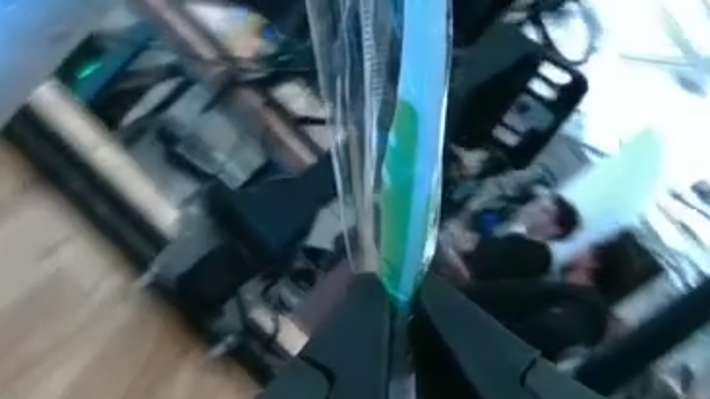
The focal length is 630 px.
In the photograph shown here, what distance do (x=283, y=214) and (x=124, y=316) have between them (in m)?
0.185

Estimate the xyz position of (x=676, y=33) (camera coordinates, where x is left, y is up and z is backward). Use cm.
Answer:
(-199.5, 102.8, -391.9)

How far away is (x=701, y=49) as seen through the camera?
3894 mm

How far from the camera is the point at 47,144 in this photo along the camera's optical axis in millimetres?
666

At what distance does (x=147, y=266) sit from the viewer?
664 millimetres

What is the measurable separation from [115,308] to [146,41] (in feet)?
4.187

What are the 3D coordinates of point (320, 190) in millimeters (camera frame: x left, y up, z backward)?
(38, 9, -678)

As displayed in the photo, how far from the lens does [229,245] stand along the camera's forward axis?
0.679m

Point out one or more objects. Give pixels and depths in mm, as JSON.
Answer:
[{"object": "green handle", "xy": [397, 188], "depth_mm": 103}]

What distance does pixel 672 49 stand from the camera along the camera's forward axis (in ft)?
12.934

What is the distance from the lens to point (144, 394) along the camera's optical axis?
531mm

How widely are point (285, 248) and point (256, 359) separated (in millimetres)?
137

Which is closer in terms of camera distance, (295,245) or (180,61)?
(295,245)

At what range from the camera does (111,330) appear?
0.559 meters

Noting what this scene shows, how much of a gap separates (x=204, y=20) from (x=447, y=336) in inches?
74.19

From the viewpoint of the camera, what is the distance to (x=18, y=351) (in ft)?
1.502

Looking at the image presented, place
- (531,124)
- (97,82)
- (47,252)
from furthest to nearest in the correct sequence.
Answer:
(97,82)
(47,252)
(531,124)

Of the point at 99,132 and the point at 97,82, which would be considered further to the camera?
the point at 97,82
